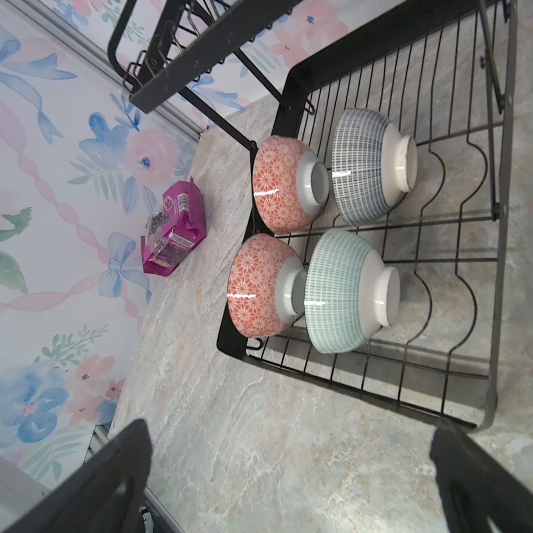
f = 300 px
* **the black dish rack distance to camera:** 15.8 in
* **the purple snack packet length estimate:** 7.8 in
* **the purple snack packet z-depth:** 22.8 in
